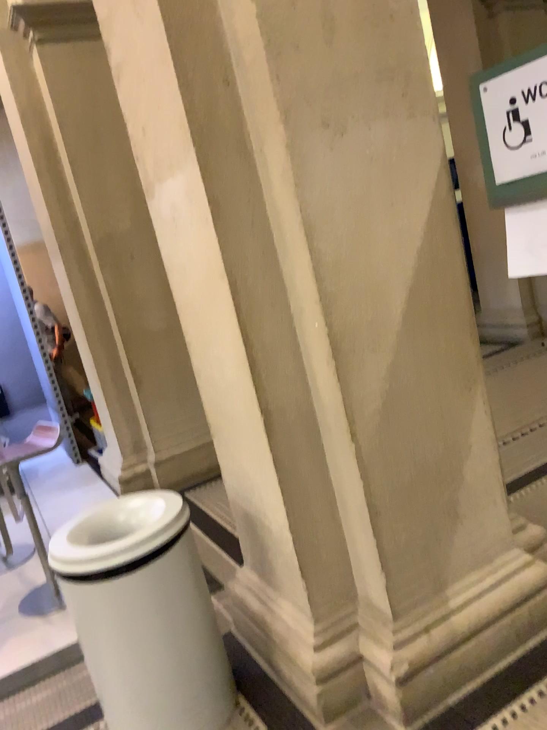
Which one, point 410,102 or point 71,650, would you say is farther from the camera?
point 71,650

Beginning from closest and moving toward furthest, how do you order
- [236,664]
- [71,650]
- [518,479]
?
[236,664]
[71,650]
[518,479]

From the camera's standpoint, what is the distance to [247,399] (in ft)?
6.09

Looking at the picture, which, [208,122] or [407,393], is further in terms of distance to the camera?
[407,393]

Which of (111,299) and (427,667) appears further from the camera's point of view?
(111,299)

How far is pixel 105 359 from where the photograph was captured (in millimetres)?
4246

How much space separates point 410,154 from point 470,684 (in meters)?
1.66

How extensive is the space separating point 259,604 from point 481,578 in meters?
0.79

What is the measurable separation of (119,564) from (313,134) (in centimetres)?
135

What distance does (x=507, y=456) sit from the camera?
353 centimetres

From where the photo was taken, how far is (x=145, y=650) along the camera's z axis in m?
1.84

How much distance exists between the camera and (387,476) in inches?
72.5

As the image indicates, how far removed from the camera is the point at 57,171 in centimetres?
398

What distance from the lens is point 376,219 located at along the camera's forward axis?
1770mm

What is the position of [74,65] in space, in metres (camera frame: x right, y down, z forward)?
(-1.28, -1.89, 3.87)

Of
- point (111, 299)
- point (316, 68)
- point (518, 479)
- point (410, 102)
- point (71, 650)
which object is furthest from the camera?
point (111, 299)

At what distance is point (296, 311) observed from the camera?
1816mm

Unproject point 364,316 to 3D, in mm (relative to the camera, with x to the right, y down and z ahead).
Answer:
(263, -135, 1771)

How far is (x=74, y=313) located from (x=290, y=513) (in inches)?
112

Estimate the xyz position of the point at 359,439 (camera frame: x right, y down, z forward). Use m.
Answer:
(0.25, 0.22, 1.78)

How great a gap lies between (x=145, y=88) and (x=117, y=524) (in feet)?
4.60

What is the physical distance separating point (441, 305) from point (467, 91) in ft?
2.16

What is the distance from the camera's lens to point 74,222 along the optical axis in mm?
4039
